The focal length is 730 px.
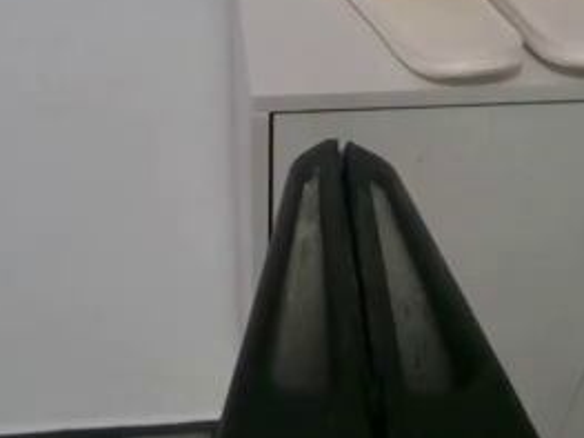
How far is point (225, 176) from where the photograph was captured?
650 mm

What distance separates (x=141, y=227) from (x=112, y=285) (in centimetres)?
8.0

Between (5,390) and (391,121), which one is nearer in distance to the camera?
(391,121)

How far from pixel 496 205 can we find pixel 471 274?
0.050 m

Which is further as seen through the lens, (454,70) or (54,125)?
(54,125)

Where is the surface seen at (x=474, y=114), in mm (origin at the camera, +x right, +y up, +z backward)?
(85, 49, -343)

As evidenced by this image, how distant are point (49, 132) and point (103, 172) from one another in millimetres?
58

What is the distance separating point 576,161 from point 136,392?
59.7cm

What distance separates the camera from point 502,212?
38.6 centimetres

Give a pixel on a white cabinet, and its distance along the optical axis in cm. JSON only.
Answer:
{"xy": [465, 212], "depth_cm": 38.2}

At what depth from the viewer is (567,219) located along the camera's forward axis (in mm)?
398

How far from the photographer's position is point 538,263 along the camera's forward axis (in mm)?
417

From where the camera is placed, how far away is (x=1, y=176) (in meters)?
0.621

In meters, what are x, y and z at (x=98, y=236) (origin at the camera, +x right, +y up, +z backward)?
(-0.181, -0.016, -0.674)

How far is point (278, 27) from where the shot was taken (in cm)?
36.8

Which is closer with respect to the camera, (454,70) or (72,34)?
(454,70)

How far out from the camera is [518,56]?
0.338 m

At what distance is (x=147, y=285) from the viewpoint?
0.720 m
